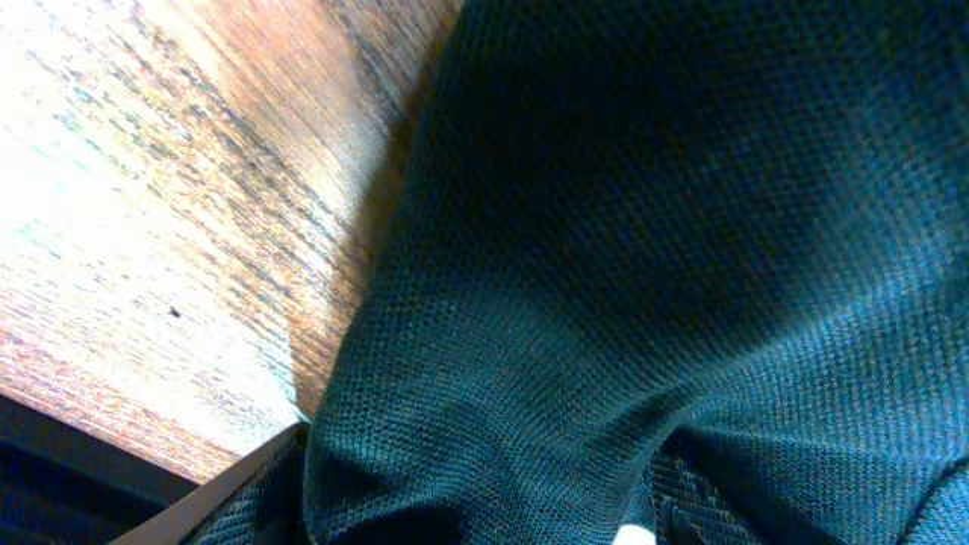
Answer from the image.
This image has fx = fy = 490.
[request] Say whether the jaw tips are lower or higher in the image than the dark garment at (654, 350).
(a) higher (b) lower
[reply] b
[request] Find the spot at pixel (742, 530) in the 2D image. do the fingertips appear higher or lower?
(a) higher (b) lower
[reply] a
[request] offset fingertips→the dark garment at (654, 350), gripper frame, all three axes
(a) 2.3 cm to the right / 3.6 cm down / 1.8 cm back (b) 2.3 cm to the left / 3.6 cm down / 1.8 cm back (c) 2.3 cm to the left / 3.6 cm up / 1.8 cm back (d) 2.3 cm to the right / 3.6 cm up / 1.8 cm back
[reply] d
